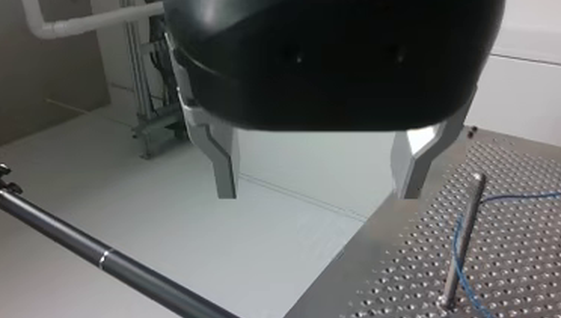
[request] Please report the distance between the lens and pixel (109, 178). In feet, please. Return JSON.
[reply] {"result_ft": 6.6}
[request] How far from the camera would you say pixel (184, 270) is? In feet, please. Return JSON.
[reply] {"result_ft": 4.9}
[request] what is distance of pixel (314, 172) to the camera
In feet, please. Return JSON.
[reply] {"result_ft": 5.7}
